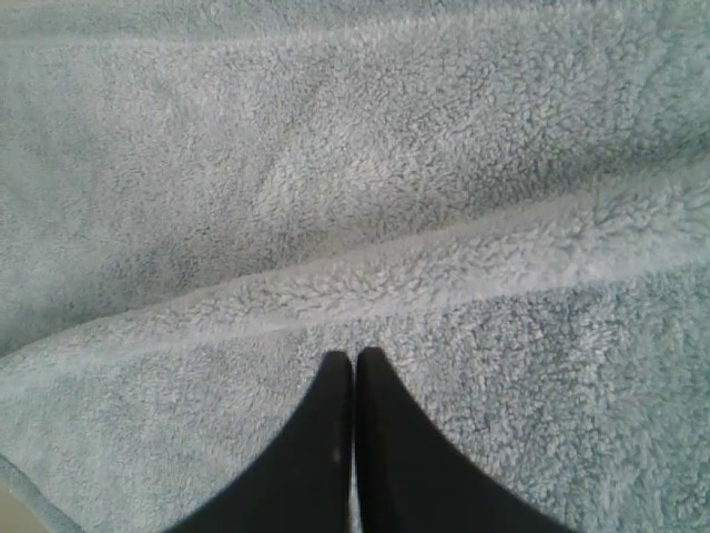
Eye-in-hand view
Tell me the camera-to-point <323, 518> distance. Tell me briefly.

Around 0.061 meters.

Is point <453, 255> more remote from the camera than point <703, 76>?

Yes

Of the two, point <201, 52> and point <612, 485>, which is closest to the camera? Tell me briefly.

Point <612, 485> is nearer.

